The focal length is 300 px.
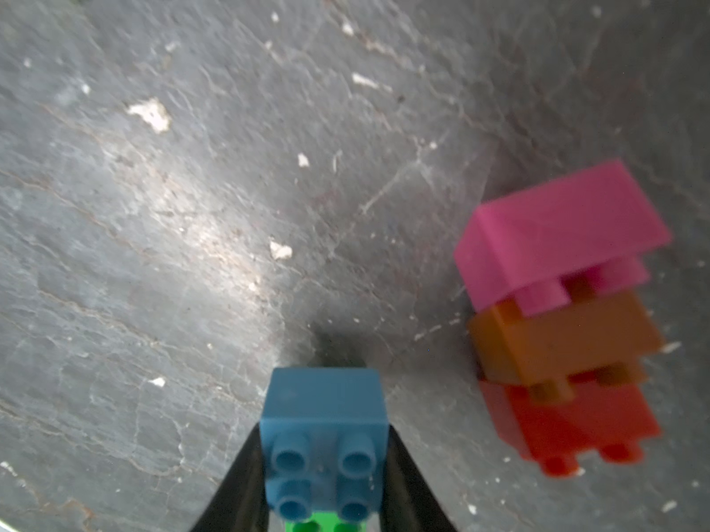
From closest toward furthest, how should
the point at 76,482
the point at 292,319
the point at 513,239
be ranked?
the point at 513,239 < the point at 292,319 < the point at 76,482

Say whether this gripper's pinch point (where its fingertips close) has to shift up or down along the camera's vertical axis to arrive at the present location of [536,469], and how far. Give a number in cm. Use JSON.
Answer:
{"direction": "down", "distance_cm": 3.2}

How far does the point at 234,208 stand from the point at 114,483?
0.137 metres

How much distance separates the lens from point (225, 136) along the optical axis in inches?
3.32

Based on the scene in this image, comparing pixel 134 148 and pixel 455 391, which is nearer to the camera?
pixel 134 148

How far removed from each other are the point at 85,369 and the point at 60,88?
92mm

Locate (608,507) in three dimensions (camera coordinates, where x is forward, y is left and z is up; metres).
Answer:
(0.148, -0.115, -0.103)

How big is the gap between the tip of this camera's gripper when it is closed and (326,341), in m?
0.029

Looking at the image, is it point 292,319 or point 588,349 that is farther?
point 292,319

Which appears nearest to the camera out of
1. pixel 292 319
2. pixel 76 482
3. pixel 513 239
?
pixel 513 239

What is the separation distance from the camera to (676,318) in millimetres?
115

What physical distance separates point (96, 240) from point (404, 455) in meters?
0.112

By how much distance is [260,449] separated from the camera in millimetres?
77

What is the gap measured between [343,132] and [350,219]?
0.078 feet

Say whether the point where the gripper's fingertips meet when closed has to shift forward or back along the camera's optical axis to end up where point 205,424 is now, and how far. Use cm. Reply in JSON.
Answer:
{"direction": "forward", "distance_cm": 2.4}

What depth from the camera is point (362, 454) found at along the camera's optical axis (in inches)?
2.98

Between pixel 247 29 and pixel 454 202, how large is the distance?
74 millimetres

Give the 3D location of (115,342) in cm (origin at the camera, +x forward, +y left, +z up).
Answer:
(10.4, 9.0, -2.7)

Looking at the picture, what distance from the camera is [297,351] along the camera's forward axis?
110 mm

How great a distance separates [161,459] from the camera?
124 mm

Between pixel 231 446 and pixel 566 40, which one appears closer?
pixel 566 40

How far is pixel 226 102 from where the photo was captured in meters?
0.082

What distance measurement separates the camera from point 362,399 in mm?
79

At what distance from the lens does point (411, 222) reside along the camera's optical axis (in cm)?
9.7

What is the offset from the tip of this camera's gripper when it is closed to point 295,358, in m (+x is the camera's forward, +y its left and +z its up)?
(0.016, 0.015, 0.018)

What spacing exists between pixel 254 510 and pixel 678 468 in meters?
0.179

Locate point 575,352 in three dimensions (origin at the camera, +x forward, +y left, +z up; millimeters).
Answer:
(75, -51, -19)
